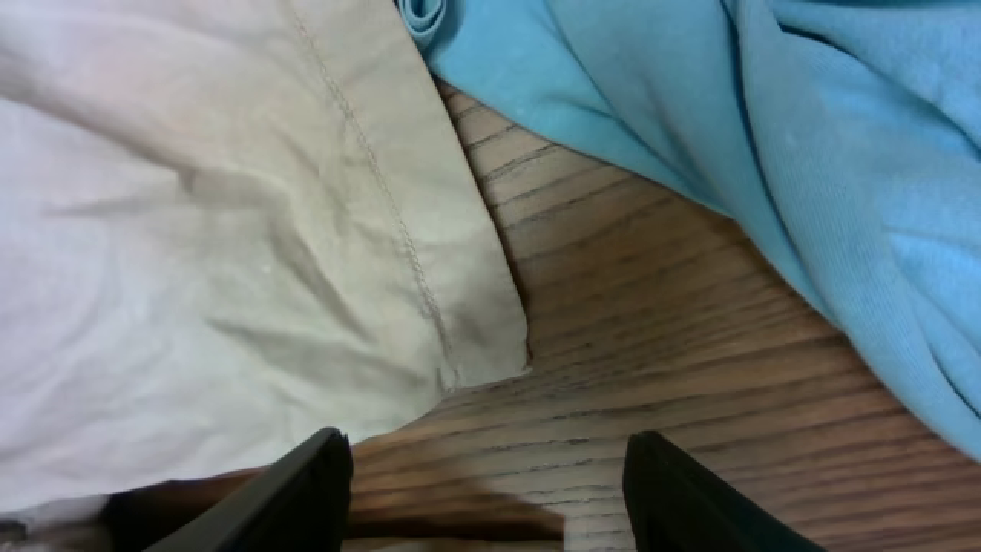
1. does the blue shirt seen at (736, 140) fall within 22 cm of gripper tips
Yes
